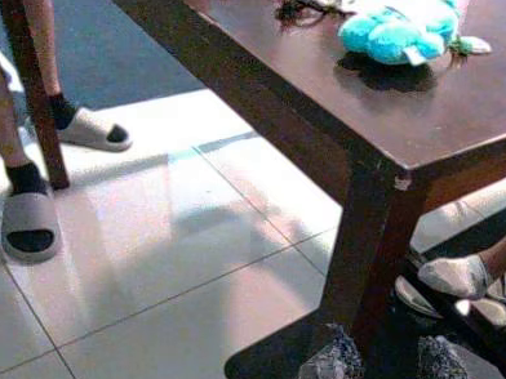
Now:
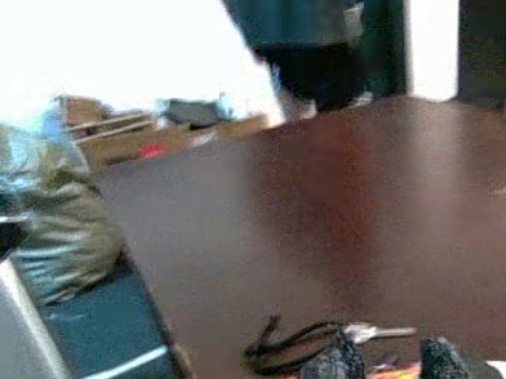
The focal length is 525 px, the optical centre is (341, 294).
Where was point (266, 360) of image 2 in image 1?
out of view
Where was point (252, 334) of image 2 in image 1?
out of view
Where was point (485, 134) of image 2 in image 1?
out of view
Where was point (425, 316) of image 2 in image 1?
out of view
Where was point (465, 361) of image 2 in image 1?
on the gripper
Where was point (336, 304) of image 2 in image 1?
out of view
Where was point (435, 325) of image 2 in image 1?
out of view
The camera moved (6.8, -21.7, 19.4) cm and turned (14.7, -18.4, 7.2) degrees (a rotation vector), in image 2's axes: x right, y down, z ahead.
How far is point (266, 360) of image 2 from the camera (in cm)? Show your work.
In image 1: out of view, so can't triangulate
Depth by eye ≈ 38.5 cm
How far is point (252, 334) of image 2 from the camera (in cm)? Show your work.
In image 1: out of view, so can't triangulate
Depth by eye ≈ 41.2 cm
